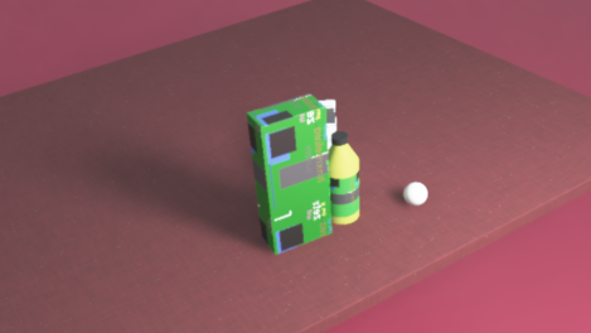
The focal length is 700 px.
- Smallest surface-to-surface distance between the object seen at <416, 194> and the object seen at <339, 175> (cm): 9
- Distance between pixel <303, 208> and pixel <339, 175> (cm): 9
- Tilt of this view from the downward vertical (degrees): 57
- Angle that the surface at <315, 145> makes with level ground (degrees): 90
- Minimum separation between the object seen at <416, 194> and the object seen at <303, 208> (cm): 16
